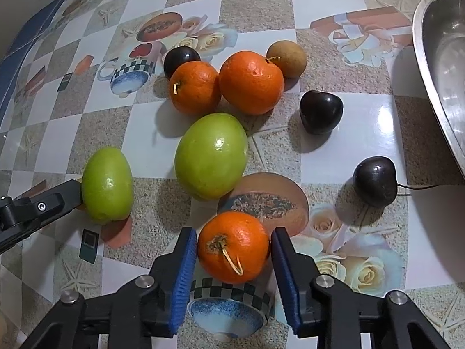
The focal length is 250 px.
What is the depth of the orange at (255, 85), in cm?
14.4
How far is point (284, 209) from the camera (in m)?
0.140
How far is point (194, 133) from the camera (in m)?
0.130
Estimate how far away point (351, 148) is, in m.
0.138
